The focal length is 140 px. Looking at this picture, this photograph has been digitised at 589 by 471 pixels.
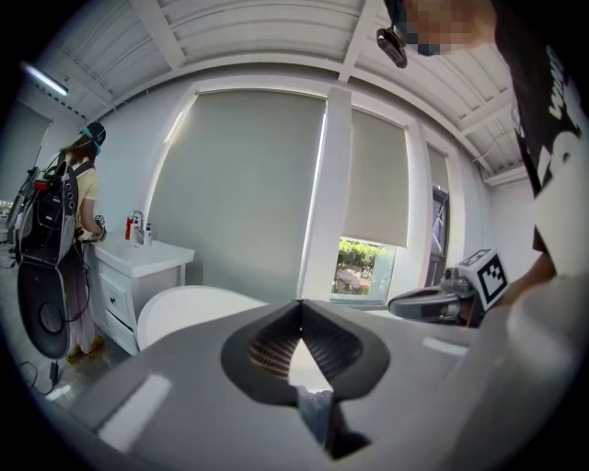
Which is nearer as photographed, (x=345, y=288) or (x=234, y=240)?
(x=234, y=240)

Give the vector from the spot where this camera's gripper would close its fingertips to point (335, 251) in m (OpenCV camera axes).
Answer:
(0.243, 0.072, 0.819)

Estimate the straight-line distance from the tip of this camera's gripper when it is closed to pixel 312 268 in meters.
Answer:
0.824

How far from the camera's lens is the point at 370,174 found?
1.126m

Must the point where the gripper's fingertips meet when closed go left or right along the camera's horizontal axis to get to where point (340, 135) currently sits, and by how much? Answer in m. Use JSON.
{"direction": "right", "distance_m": 0.335}

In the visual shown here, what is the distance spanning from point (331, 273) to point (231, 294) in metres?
0.682

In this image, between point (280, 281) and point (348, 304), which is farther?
point (348, 304)

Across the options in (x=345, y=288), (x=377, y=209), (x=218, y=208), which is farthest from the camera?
(x=345, y=288)

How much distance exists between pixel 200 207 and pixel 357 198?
1.326 m

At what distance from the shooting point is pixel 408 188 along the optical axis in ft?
3.848

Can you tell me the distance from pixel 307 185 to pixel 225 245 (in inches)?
31.87

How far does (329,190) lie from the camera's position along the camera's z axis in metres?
0.941

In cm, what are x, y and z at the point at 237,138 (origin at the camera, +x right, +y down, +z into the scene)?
(-54.9, -85.7, 103.8)

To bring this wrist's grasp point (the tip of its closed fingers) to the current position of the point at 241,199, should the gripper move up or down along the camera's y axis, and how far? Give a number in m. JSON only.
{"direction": "up", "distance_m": 0.326}

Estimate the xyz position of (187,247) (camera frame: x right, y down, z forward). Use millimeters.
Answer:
(-935, 121, 969)

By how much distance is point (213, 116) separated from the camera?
101.8 centimetres

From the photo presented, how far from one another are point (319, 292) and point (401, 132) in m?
1.958

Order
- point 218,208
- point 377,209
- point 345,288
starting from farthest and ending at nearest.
1. point 345,288
2. point 377,209
3. point 218,208

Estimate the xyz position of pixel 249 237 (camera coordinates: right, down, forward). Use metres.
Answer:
(-0.378, 0.033, 1.027)

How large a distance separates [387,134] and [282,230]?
1.532 meters

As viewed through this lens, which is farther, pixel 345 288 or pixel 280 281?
pixel 345 288

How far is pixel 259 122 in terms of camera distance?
1059 millimetres

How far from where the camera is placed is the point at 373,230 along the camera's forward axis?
111.6 cm

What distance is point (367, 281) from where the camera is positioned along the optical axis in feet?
4.338

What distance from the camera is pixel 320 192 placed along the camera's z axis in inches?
36.78

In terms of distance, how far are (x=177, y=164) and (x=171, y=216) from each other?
0.512 meters

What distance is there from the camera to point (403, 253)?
120.1cm
